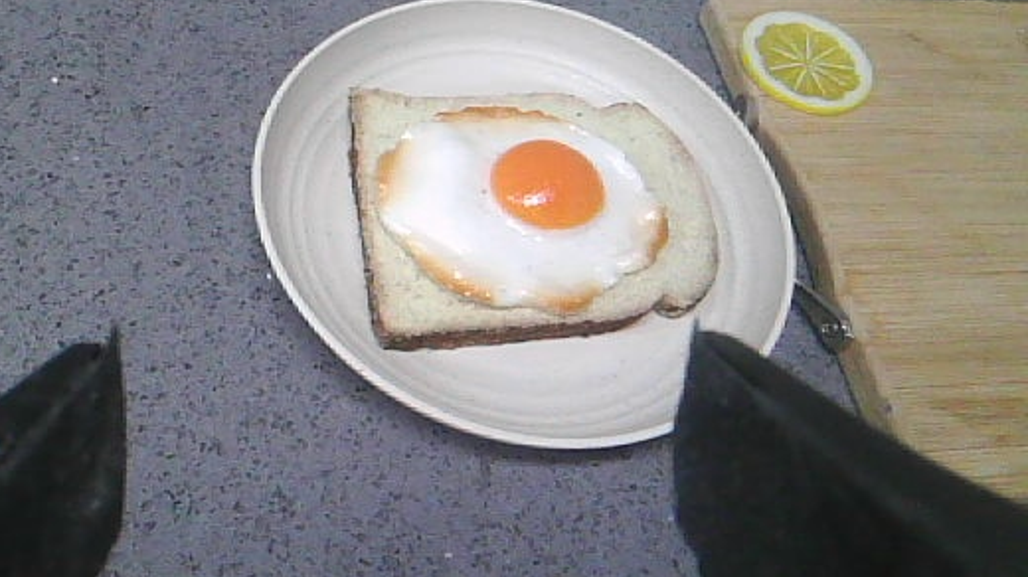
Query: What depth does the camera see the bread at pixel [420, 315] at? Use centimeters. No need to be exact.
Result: The camera is 32cm from the bread at pixel [420, 315].
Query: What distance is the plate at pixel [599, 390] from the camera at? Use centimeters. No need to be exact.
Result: Maybe 33cm.
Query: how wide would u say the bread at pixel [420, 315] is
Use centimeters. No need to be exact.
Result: Somewhere near 13cm.
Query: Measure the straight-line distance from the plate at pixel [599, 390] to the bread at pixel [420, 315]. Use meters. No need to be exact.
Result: Straight line: 0.07m.
